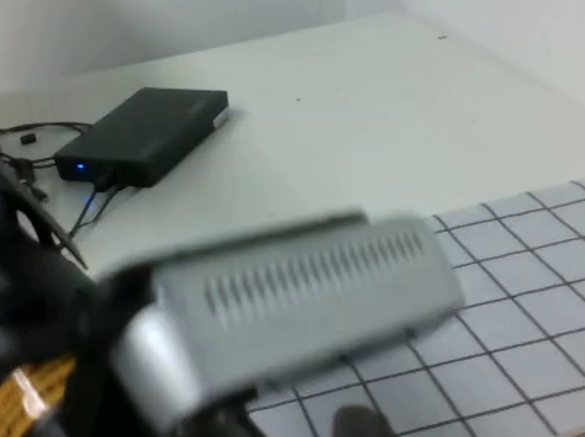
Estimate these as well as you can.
<question>Say the depth of the surface at column 241, row 34. (Unit: centimetres)</question>
<answer>~123.3 cm.</answer>
<question>Tell me the distance between the surface at column 302, row 25 and the surface at column 448, row 38. (Unit: centimetres)</question>
<answer>~27.5 cm.</answer>
<question>Find the depth of the surface at column 448, row 38. (Unit: centimetres)</question>
<answer>~105.1 cm.</answer>
<question>Between the surface at column 483, row 373 and the surface at column 514, row 41, what's closest to the camera?</question>
<answer>The surface at column 483, row 373.</answer>
<question>What's the distance between the surface at column 514, row 41 and the surface at column 305, row 96, in centimetres?</question>
<answer>~21.6 cm.</answer>
